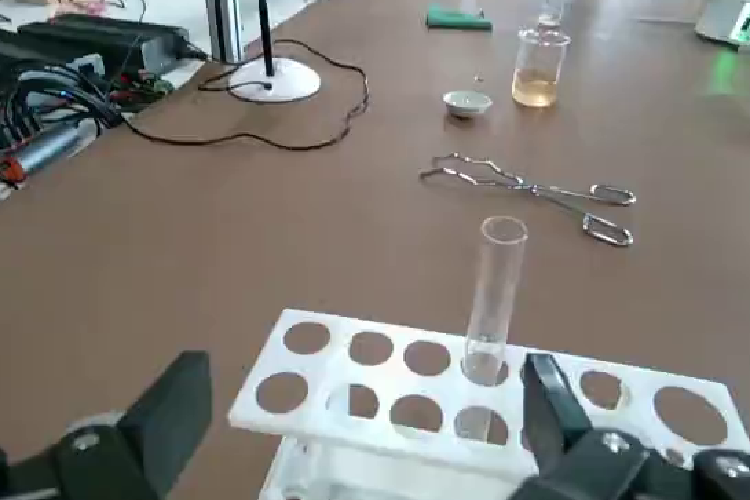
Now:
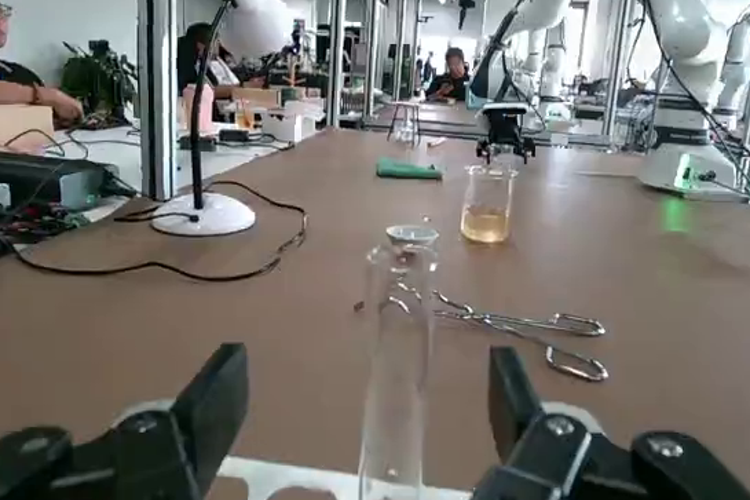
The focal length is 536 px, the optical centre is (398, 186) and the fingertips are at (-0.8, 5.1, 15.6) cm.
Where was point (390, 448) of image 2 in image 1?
[491, 322]
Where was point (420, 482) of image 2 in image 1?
[504, 342]
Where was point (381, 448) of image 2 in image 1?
[485, 322]
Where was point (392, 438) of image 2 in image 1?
[493, 317]
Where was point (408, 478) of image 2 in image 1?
[498, 339]
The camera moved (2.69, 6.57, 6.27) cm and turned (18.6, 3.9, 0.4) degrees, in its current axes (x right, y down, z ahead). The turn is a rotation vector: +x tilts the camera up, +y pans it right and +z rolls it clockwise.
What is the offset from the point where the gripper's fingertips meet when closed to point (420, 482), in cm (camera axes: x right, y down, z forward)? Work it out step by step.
Match in image 1: (504, 342)
Lens distortion: small
Corrected for the turn = (504, 342) rotated by (-18.6, -3.9, -0.4) degrees = (483, 555)
Disparity in y = 555 − 482 = 73 px
Pixels from centre = 555 − 186 = 369 px
Depth = (focal length × move down − pixels from centre × move ahead) ÷ disparity = (536 × 6.57 − 369 × 6.27) ÷ 73 = (3521.52 − 2313.63) ÷ 73 = 1207.89 ÷ 73 = 16.5 cm
Right of the camera = (x − centre x) × depth ÷ focal length = (420 − 398) × 16.5 ÷ 536 = 0.7 cm
Down from the camera = (y − centre y) × depth ÷ focal length = (482 − 186) × 16.5 ÷ 536 = 9.1 cm
Offset = (right, down, depth) − fingertips = (0.7, 9.1, 16.5) − (-0.8, 5.1, 15.6) = (1.5, 4.0, 0.9) cm
Between the fingers? no
